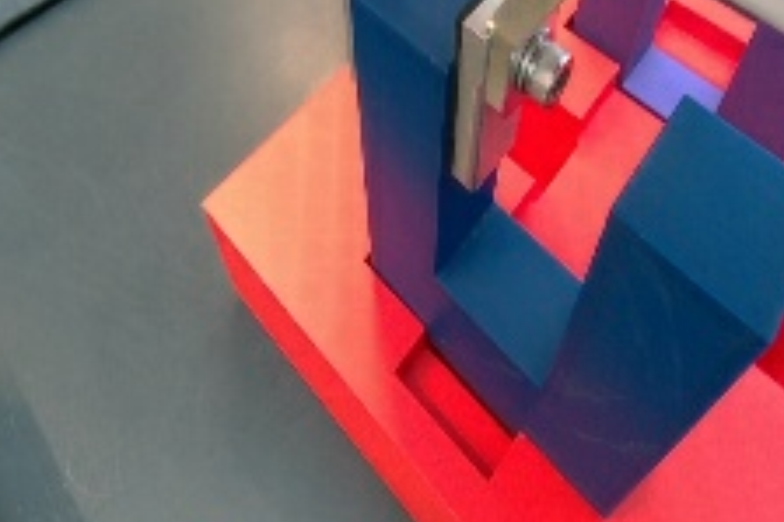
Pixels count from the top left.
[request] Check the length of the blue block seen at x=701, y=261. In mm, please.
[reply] 92 millimetres
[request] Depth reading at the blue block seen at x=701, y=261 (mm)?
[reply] 98 millimetres
